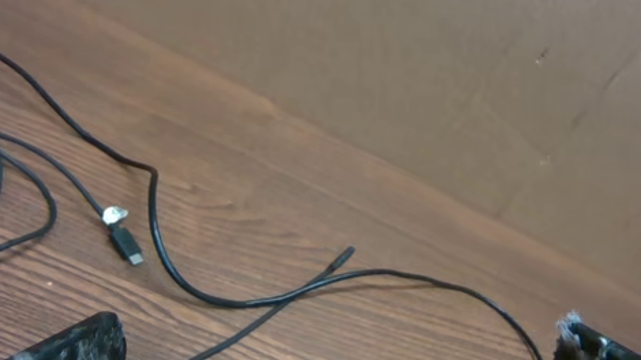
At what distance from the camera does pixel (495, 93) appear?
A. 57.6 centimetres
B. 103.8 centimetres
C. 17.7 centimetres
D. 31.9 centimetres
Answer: A
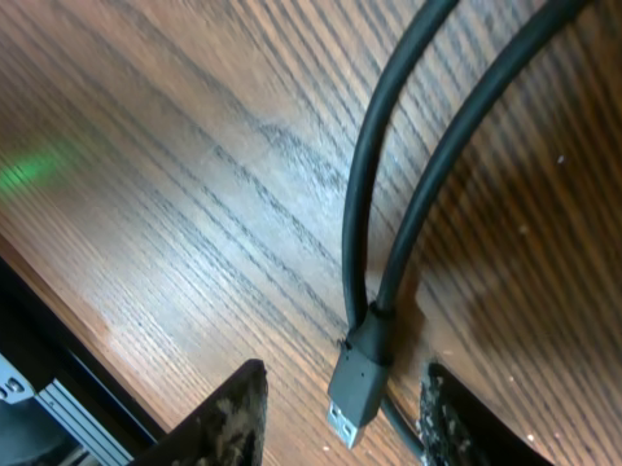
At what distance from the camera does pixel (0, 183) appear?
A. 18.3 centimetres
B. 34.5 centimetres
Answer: A
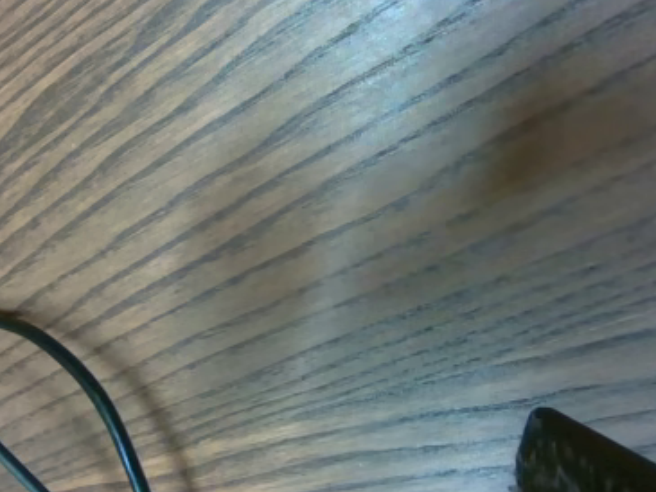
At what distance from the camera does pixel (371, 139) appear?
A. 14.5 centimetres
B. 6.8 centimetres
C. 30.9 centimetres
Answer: A
